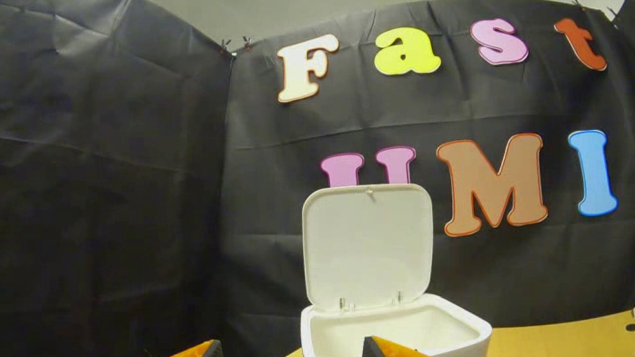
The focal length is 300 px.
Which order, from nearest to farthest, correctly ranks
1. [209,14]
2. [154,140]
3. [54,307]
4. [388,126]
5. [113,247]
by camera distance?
[54,307] < [113,247] < [154,140] < [388,126] < [209,14]

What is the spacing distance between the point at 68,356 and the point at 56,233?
0.314 m

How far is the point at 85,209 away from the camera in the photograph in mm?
466

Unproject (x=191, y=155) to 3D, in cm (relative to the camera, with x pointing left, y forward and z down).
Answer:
(41.4, 88.8, -9.3)

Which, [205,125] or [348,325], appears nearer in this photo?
[348,325]

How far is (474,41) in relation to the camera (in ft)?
2.693

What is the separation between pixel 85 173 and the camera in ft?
1.555

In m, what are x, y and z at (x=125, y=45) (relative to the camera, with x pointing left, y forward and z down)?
(0.505, 0.585, -0.435)

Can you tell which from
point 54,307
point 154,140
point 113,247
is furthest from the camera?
point 154,140

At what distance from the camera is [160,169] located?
2.402ft

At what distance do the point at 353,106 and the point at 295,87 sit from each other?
273 mm

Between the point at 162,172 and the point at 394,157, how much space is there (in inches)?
27.45

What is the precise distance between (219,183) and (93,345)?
2.571 ft

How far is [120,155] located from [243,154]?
0.551 m

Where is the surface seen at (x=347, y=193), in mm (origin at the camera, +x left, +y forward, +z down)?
(-46, 432, 26)

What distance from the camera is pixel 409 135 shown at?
0.869m

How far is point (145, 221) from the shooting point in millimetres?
648

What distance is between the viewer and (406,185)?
17.25 inches

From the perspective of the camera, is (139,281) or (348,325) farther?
(139,281)

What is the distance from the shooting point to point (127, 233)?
58.0 centimetres

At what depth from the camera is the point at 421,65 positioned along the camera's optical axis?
35.37 inches

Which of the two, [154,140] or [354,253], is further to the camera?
[154,140]

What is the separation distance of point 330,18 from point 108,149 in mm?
1052
